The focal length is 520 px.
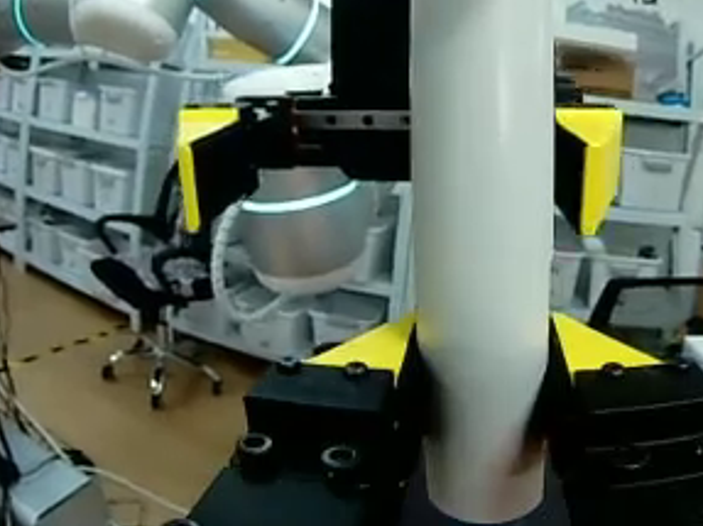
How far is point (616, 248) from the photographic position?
209.8 cm

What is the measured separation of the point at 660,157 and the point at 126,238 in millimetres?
2519

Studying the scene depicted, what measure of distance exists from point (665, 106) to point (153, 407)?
2297 millimetres

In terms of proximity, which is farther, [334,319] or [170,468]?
[334,319]

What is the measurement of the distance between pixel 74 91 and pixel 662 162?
308.9 centimetres

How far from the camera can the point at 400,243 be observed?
2.078m

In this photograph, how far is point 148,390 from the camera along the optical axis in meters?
2.024

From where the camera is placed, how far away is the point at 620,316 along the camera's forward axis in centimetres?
111.0

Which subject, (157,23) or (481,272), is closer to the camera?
(481,272)

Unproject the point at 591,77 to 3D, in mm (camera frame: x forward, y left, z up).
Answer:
(1900, -1000, 768)

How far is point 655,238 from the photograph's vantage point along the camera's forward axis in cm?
205.1

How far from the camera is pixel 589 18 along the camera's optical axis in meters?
2.108

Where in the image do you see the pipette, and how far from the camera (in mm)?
(478, 172), 78 mm

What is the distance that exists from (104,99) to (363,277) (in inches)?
67.43

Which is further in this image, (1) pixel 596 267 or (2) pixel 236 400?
(2) pixel 236 400

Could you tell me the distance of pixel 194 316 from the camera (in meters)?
2.480

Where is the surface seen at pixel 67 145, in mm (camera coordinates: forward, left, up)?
(2990, 1909, 611)

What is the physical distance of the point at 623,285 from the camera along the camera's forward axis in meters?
1.056
